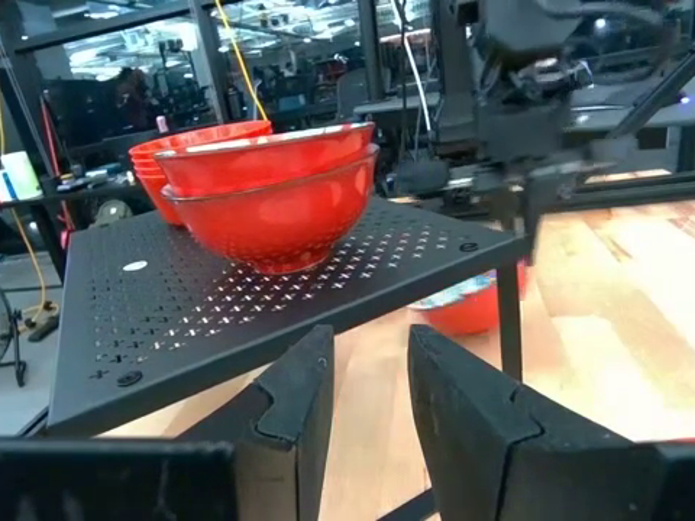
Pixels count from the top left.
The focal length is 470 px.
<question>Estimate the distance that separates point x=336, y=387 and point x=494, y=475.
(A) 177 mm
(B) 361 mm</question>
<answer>B</answer>
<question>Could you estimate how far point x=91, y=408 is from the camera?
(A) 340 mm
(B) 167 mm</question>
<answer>B</answer>
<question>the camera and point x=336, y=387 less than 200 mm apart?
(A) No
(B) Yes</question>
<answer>A</answer>
